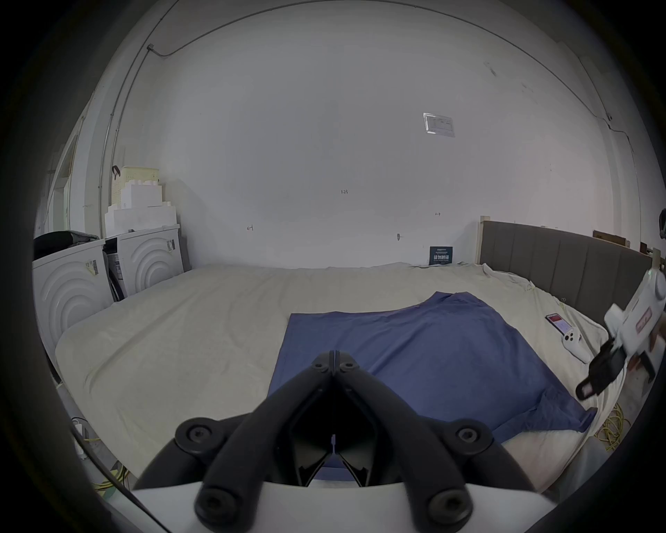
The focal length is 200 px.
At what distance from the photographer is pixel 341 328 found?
0.515 meters

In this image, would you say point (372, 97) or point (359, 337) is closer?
point (359, 337)

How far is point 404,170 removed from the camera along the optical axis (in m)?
1.086

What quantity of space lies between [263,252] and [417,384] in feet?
3.950

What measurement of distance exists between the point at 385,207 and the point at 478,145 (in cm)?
88.8

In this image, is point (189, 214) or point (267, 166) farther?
point (189, 214)

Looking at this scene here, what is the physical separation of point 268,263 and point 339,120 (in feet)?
3.490

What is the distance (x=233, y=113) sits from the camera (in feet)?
3.394

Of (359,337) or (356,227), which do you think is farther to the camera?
(356,227)

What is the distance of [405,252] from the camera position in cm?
121.2

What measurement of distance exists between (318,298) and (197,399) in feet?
1.724

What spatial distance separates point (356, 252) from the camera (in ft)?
4.041

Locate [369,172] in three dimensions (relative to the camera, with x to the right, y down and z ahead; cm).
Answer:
(21.7, -58.4, 110.9)

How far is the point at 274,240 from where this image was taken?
4.117 feet

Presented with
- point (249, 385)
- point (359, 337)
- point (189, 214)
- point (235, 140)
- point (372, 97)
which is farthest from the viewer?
point (189, 214)

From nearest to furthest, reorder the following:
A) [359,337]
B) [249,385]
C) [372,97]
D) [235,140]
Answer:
[249,385]
[359,337]
[372,97]
[235,140]

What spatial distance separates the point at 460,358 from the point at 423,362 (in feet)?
0.304

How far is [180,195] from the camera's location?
1217 millimetres

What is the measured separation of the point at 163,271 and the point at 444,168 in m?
2.000

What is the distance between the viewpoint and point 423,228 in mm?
1166

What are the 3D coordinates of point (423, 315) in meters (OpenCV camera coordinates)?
(0.267, 0.144, 0.536)

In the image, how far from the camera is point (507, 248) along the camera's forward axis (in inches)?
31.03

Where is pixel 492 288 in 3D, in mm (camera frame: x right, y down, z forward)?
(679, 93, 663)
